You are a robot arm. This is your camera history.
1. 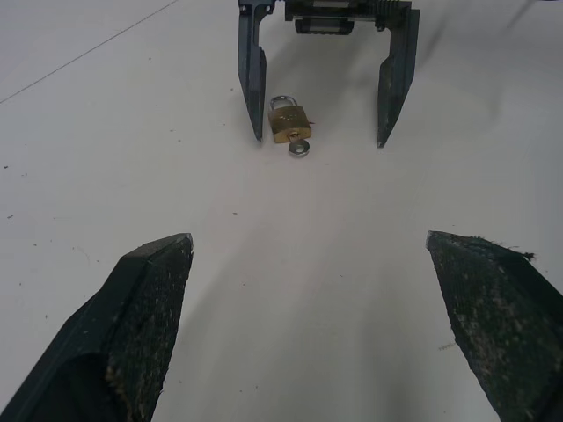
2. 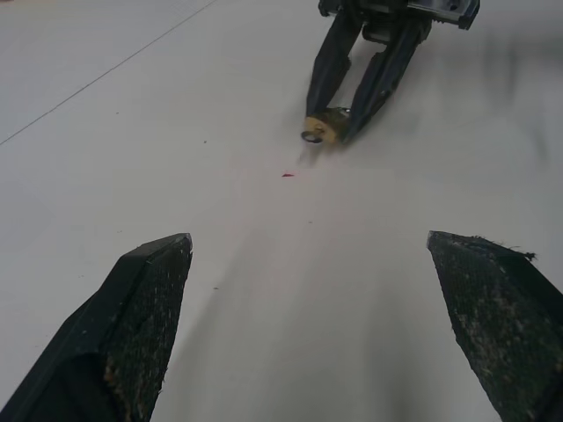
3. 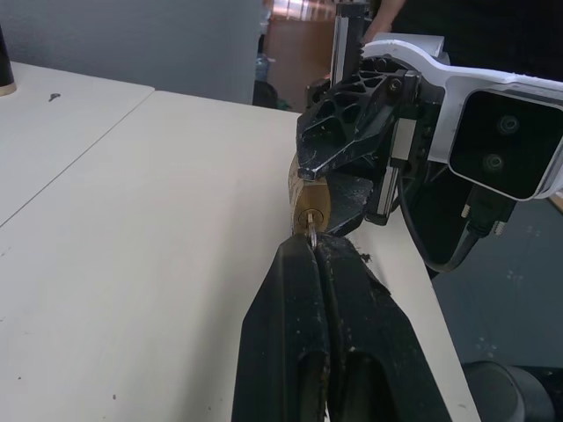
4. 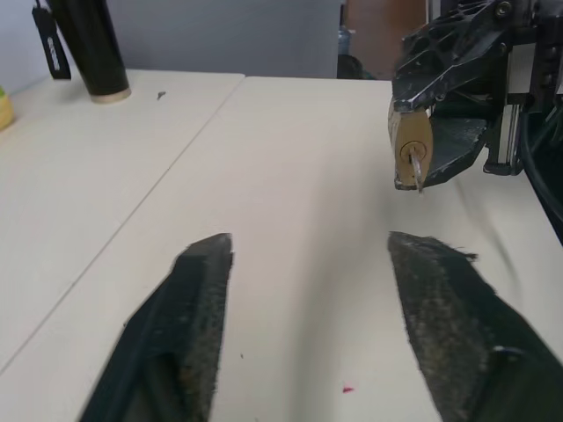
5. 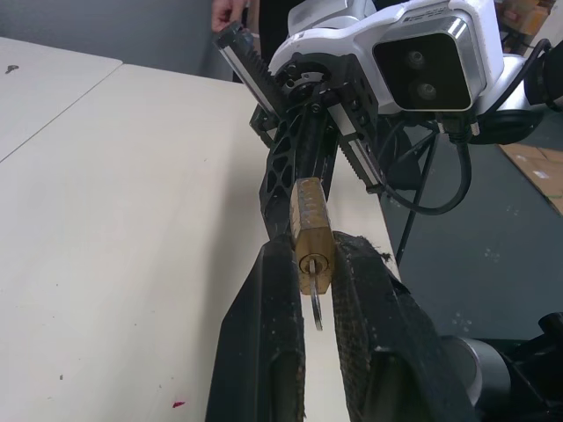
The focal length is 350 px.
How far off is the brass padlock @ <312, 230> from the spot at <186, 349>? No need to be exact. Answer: Approx. 7 in
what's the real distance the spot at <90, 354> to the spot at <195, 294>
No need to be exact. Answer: Approx. 3 in
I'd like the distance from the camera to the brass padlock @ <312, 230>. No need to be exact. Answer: Approx. 4 in
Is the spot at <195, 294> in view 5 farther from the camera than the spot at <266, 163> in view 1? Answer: Yes
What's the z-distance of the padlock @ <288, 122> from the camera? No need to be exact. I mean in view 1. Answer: Approx. 8 in
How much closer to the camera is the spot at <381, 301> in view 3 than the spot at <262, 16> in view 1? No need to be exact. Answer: 5 in
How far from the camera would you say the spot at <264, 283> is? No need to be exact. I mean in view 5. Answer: Approx. 3 in
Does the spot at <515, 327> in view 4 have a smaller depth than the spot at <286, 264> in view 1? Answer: Yes
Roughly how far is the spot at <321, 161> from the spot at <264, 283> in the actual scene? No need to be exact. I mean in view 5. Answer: Approx. 4 in
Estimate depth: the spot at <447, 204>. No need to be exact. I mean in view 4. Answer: Approx. 13 in
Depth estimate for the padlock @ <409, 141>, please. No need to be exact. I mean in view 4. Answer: Approx. 5 in
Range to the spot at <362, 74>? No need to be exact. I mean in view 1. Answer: Approx. 10 in
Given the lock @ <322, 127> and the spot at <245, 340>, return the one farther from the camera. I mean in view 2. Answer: The lock @ <322, 127>
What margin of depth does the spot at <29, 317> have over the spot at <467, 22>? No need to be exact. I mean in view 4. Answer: Approx. 5 in
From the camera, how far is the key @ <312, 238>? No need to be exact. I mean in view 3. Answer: Approx. 4 in
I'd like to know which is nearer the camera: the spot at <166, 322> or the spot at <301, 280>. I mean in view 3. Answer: The spot at <301, 280>
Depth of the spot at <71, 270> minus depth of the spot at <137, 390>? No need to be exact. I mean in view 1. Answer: Approx. 4 in
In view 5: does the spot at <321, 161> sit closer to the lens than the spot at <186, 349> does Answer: Yes
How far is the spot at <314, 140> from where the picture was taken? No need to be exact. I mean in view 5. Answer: Approx. 6 in
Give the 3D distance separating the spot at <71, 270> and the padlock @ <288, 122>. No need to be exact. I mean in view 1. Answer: Approx. 6 in
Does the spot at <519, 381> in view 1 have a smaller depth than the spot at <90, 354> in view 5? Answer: Yes
